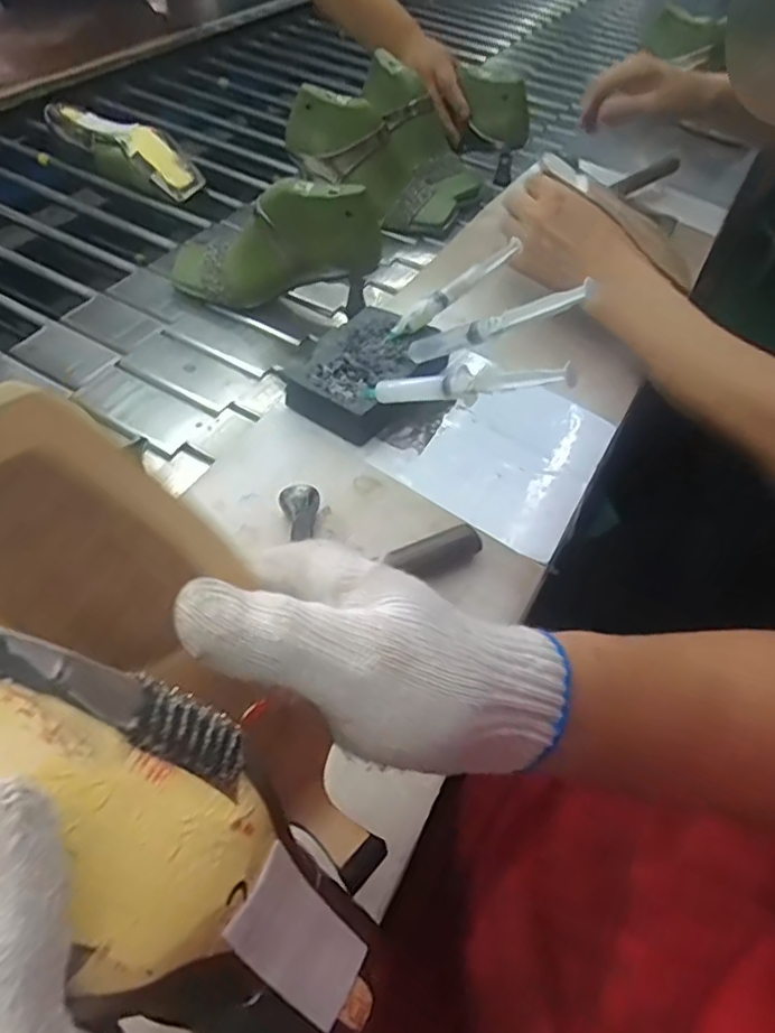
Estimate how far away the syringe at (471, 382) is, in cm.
44.1
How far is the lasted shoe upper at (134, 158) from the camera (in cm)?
84.8
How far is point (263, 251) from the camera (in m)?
0.63
